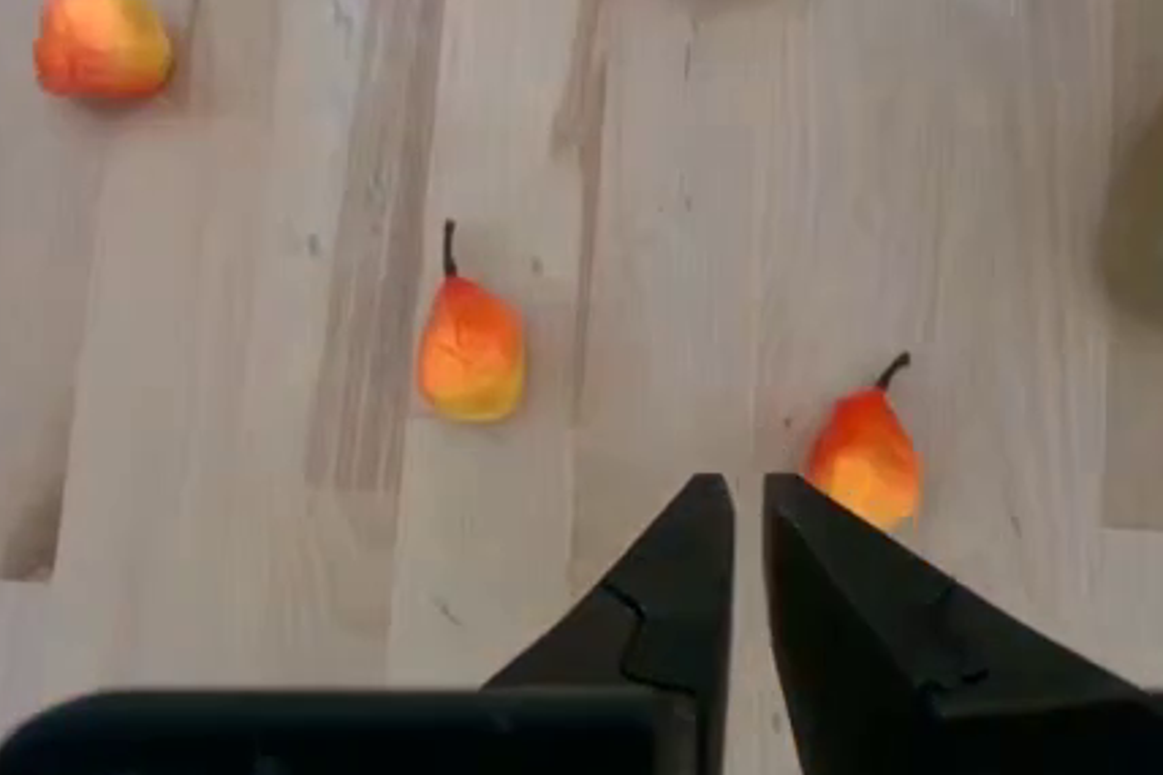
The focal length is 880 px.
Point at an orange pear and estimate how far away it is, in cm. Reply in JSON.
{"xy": [868, 455], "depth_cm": 20.7}
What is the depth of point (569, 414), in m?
0.24
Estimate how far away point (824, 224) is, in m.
0.24
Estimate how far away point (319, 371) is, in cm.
24.0
